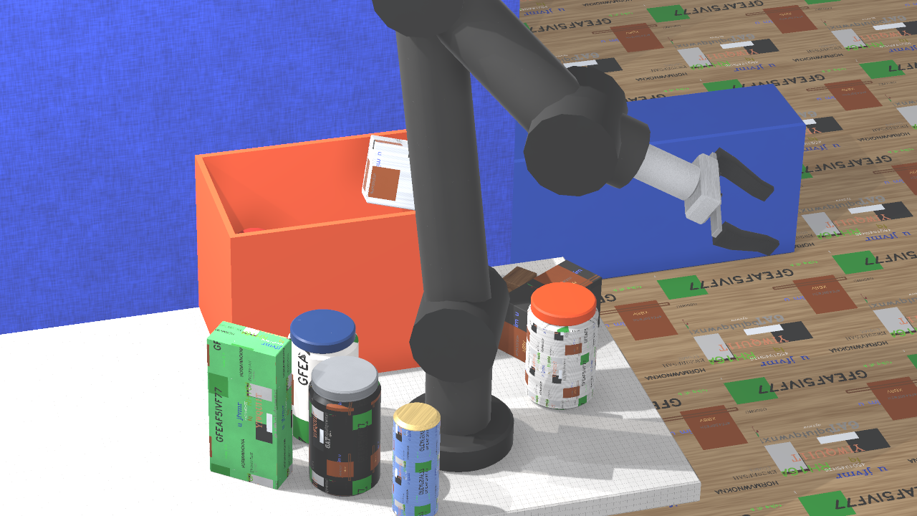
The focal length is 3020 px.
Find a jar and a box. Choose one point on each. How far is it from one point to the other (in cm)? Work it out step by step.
Jar: at (561, 346), depth ~ 357.8 cm
Box: at (250, 404), depth ~ 343.5 cm
Difference in the image plane ~ 36.3 cm
Depth difference = 357.8 - 343.5 = 14.3 cm
Straight-line distance = sqrt(difference in the image plane**2 + depth difference**2) = sqrt(36.3**2 + 14.3**2) = 39.0 cm
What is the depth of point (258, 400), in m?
3.427
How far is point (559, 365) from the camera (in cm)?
359.2
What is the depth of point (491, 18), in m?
3.226
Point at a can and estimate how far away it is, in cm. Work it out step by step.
Pixel: (415, 460)
Edges: (392, 459), (439, 459)
Size in the image = 439 - 392 = 47 px
Physical size ~ 5.2 cm
Distance from the camera = focal length * physical size / size in the image = 3020 * 5.2 / 47 = 334.1 cm
